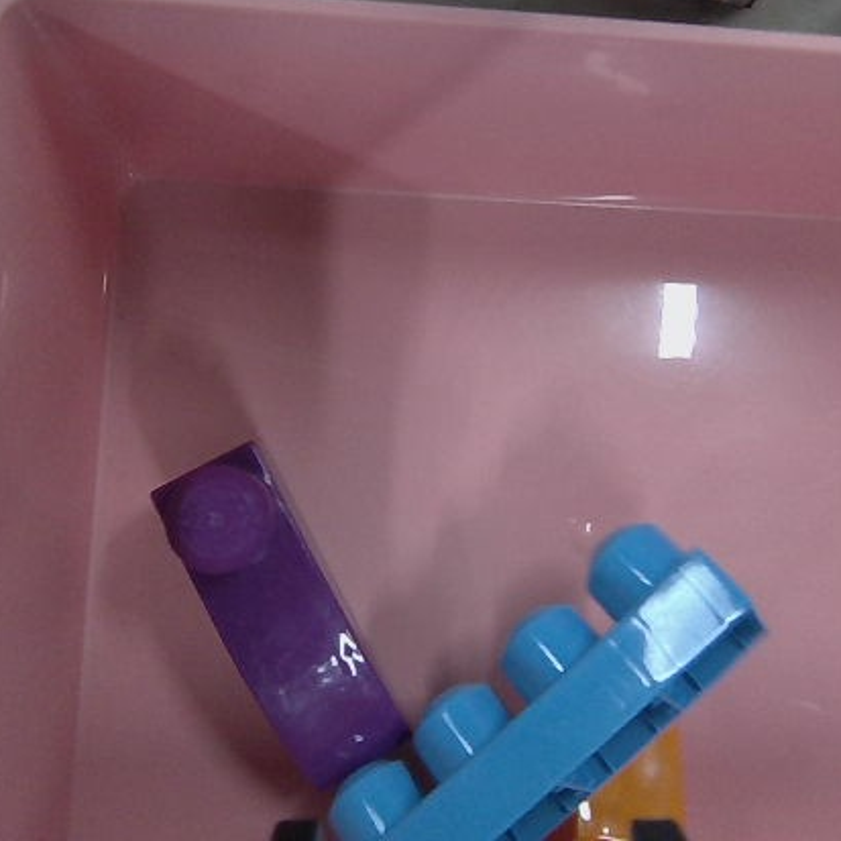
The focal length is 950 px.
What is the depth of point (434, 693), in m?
0.286
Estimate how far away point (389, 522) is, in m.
0.294
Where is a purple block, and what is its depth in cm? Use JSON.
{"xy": [290, 636], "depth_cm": 25.9}
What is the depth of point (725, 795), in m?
0.291
